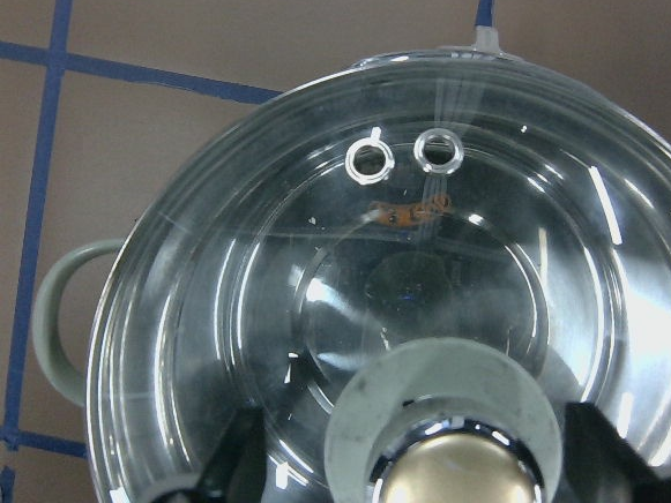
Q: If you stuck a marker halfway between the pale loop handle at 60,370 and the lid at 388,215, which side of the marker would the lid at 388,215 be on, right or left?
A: right
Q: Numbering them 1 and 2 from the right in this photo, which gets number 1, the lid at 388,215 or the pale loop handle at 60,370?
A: the lid
